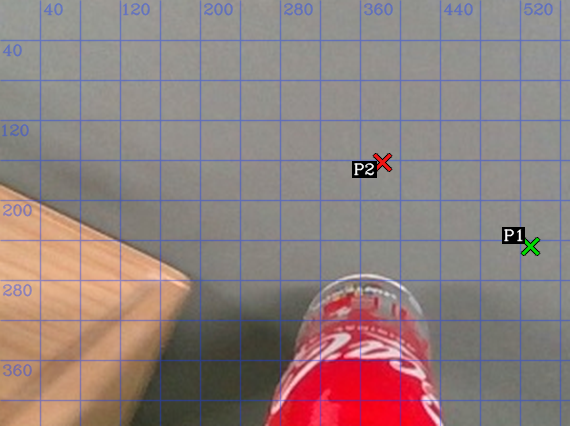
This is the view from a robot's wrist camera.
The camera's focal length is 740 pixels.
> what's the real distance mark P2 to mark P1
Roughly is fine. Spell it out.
nine centimetres
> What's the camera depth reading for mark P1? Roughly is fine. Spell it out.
thirty-seven centimetres
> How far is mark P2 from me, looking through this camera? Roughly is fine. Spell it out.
thirty-seven centimetres
